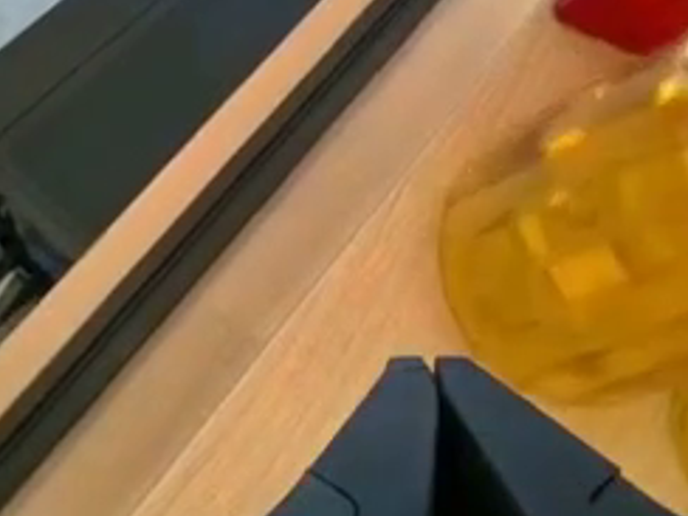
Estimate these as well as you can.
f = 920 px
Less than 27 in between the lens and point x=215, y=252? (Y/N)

Y.

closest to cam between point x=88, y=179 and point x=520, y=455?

point x=520, y=455

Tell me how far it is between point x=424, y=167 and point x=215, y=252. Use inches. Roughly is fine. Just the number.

6

